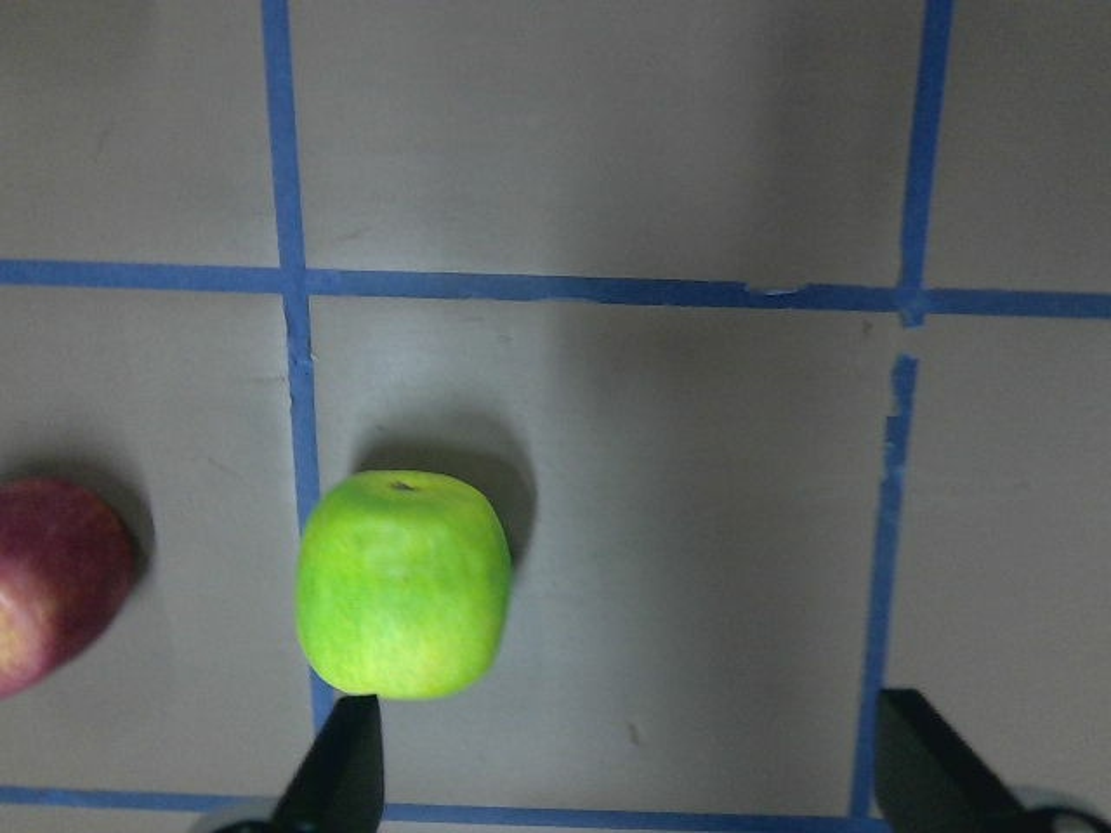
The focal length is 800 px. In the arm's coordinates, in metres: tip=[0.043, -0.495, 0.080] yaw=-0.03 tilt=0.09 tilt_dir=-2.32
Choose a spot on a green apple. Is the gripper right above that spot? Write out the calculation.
Green apple: at (405, 587)
Going straight down, the gripper lands at: (618, 520)
Gap right in the image ≈ -0.069 m
Gap up in the image ≈ -0.013 m
Image right, in the arm's axes = (cos(yaw), sin(yaw)) = (cos(-0.03), sin(-0.03)) = (1.000, -0.030)
Image up, in the arm's axes = (-sin(yaw), cos(yaw)) = (0.030, 1.000)
Move = gap right * image right + gap up * image up = -0.069 * (1.000, -0.030) + (-0.013) * (0.030, 1.000) = (-0.069, -0.011) m
Goal = tip + move = (0.043, -0.495) + (-0.069, -0.011) = (-0.026, -0.506) m
Distance to move = sqrt((-0.069)^2 + (-0.011)^2) = 0.070 m
Lined up (within 0.02 m)? 0.070 >= 0.02, so no
